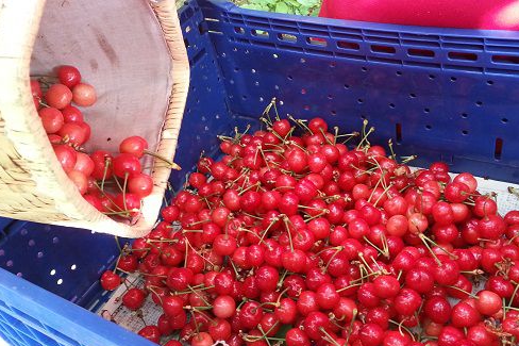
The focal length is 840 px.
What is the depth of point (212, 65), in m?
0.80
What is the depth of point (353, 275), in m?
0.65
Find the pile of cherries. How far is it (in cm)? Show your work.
Location: (95, 166)
Opposite edges: (43, 77), (136, 215)
Size in pixels = sqrt((136 - 43)^2 + (215 - 77)^2) = 166 px
True size: about 11.5 cm
Depth = focal length * true size / size in pixels = 840 * 11.5 / 166 = 58.2 cm
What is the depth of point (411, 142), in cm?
75.1
